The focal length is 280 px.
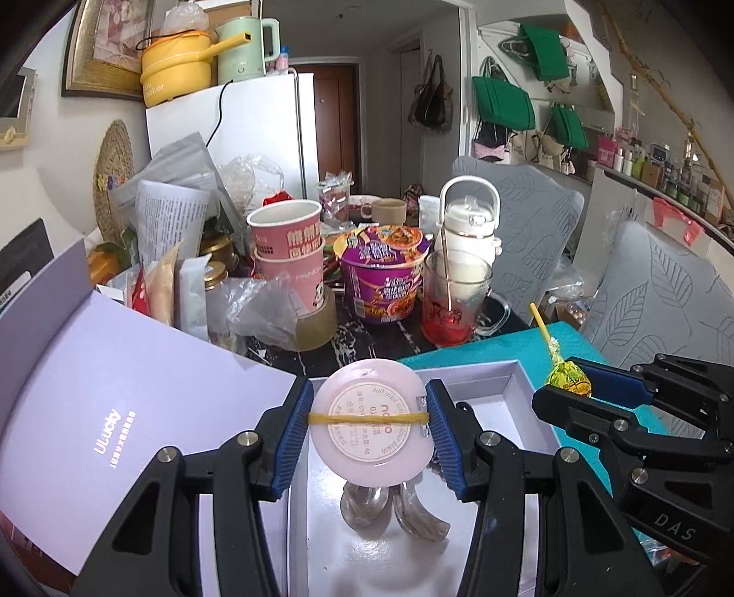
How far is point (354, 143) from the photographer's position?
10.602 feet

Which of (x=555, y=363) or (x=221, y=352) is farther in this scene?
(x=221, y=352)

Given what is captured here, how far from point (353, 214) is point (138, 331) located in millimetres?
598

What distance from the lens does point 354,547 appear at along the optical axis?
16.6 cm

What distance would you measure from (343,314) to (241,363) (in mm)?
221

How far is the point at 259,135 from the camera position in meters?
0.63

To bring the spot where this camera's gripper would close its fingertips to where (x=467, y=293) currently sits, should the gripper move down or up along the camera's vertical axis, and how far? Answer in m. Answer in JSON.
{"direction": "up", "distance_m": 0.054}

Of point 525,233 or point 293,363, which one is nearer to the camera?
point 293,363

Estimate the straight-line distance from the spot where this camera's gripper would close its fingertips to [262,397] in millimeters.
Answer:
116

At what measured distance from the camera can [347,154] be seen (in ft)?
10.81

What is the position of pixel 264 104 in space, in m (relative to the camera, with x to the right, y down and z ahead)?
(-0.277, -0.567, 0.588)

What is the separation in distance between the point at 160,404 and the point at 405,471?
16.6 centimetres

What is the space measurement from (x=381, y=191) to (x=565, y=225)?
3.02m

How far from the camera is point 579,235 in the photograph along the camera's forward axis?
1347 mm

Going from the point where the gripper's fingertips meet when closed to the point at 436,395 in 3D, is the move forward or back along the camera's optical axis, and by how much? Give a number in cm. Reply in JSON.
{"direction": "back", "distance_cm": 2.8}

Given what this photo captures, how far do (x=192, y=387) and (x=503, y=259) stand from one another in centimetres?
68.5

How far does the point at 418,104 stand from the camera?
5.375 ft

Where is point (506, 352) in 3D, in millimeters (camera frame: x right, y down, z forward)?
(181, 54, 327)

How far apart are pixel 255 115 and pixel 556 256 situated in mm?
841

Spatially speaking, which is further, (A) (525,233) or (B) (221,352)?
(A) (525,233)

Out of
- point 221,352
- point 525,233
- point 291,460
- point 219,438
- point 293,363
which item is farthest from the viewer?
point 525,233

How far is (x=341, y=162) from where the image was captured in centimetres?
334.3

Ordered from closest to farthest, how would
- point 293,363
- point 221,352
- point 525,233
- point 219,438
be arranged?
point 219,438 < point 221,352 < point 293,363 < point 525,233

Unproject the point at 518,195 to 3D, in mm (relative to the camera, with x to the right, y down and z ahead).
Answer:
(392, -295, 600)

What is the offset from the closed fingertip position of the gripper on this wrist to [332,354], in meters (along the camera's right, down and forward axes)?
(-0.042, 0.021, 0.229)

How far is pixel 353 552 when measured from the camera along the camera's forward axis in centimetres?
16.3

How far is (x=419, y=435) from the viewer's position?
0.10m
